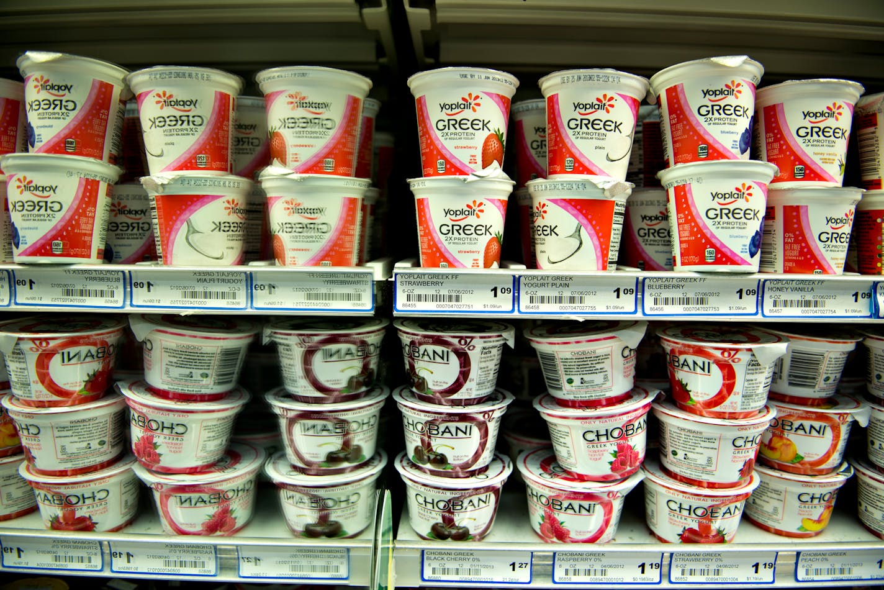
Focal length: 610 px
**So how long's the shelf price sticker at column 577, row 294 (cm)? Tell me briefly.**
It's about 8.5 cm long.

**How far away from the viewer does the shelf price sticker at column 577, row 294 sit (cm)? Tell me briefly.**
It's roughly 43.8 cm from the lens.

